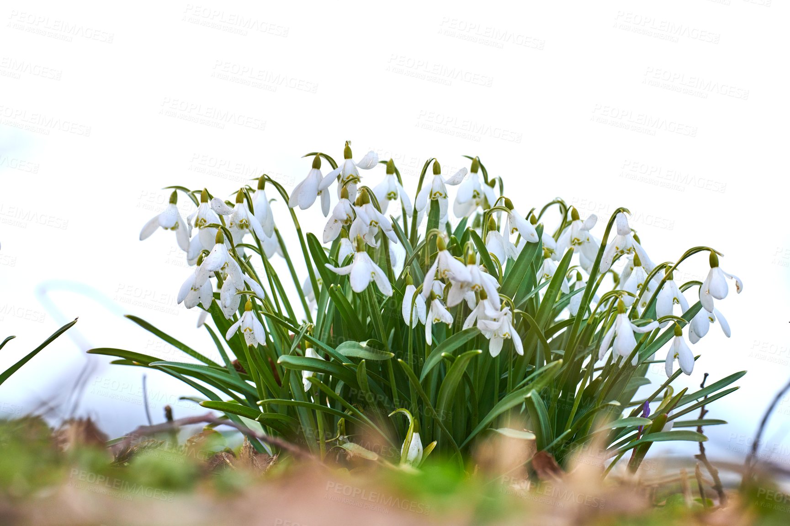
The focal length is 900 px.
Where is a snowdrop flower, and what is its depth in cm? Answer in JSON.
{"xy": [363, 271], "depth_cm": 34.7}
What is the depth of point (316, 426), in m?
0.410
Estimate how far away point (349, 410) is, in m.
0.407
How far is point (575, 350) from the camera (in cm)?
39.2
